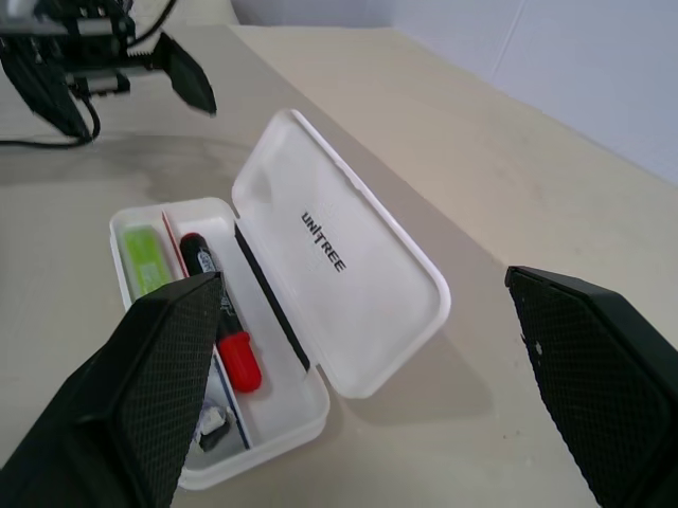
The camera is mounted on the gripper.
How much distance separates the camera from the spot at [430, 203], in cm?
Around 41.8 centimetres
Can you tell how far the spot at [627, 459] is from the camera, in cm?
Around 6.2 centimetres
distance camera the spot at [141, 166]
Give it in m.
Around 0.375 metres
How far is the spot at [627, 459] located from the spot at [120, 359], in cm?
Around 7.8 centimetres
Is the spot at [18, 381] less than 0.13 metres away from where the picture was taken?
No
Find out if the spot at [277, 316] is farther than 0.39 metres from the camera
No
